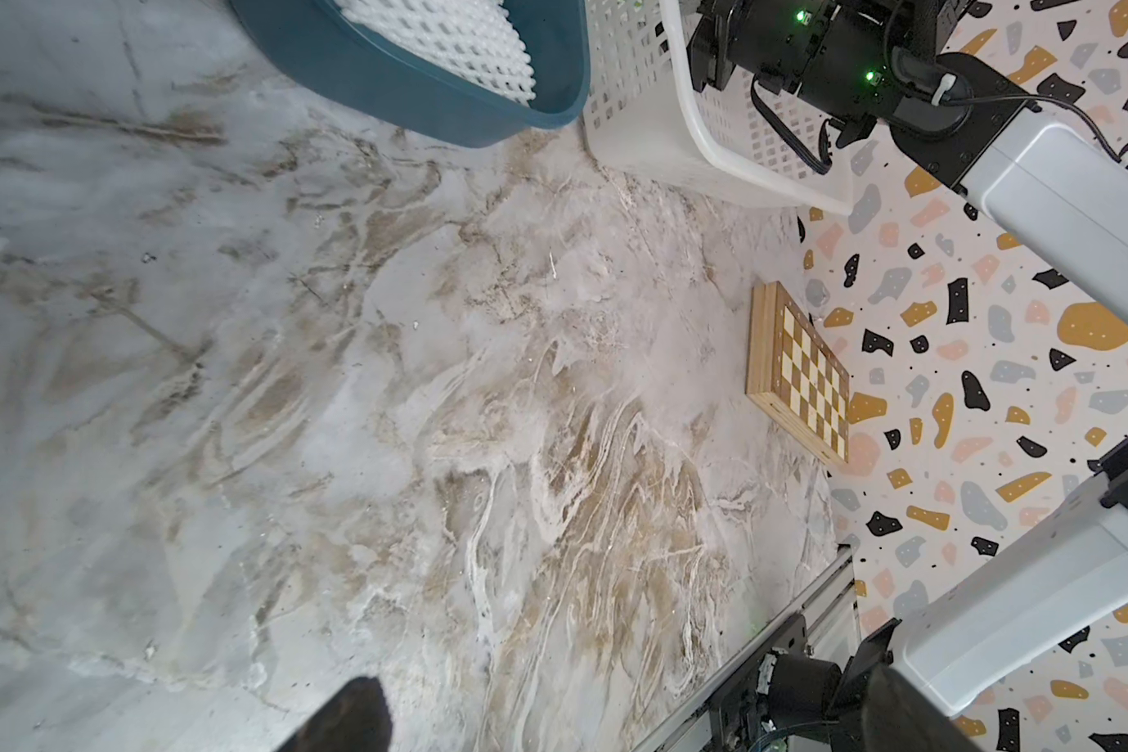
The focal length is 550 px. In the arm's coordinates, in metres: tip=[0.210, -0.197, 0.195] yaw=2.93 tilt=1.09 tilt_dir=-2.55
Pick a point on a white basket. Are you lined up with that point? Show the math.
White basket: pixel (673, 134)
Spot straight below the gripper: (231, 609)
Error right in the image ≈ 0.163 m
Error up in the image ≈ 0.237 m
Image right, in the arm's axes = (cos(yaw), sin(yaw)) = (cos(2.93), sin(2.93)) = (-0.978, 0.210)
Image up, in the arm's axes = (-sin(yaw), cos(yaw)) = (-0.210, -0.978)
Move = error right × image right + error up × image up = 0.163 × (-0.978, 0.210) + 0.237 × (-0.210, -0.978) = (-0.209, -0.198) m
Target = tip + move = (0.210, -0.197) + (-0.209, -0.198) = (0.001, -0.395) m
Length of the move = √((-0.209)² + (-0.198)²) = 0.288 m
Lined up (within 0.02 m)? 0.288 ≥ 0.02, so no
